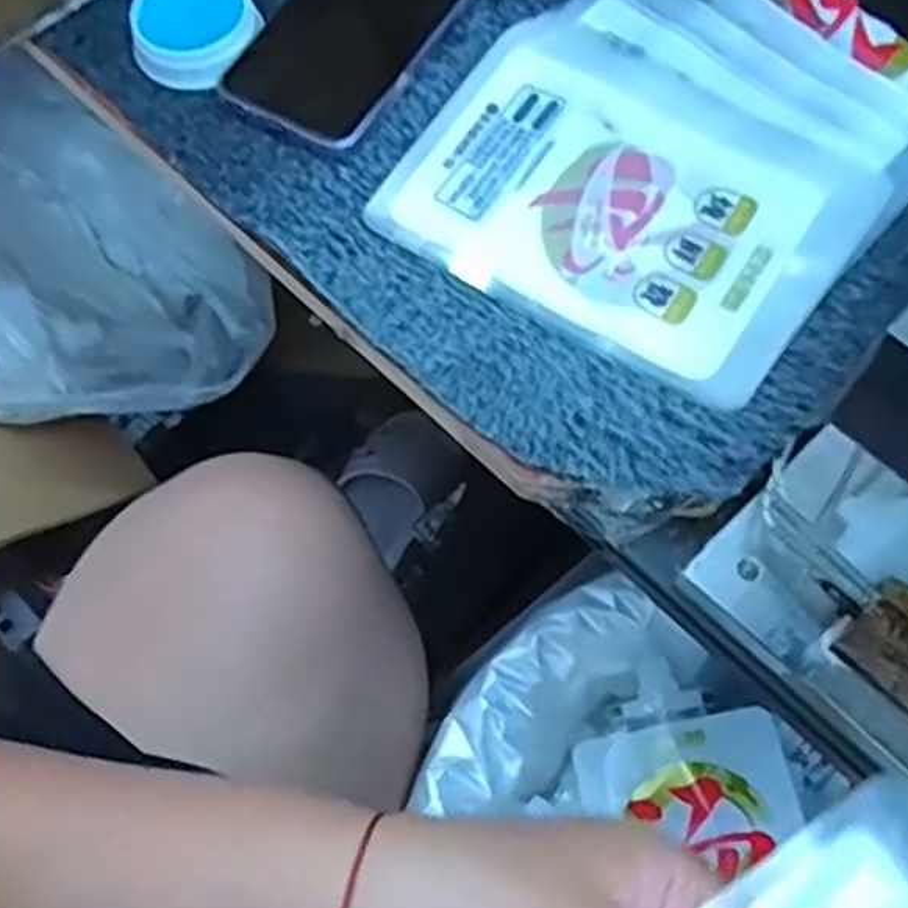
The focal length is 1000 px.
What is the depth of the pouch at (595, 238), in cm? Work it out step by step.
Opposite edges: (444, 110), (824, 299)
True size ≈ 18.7 cm
Size in the image = √((824 - 444)² + (299 - 110)²) = 424 px
Depth = focal length · true size / size in the image = 1000 · 18.7 / 424 = 44.1 cm
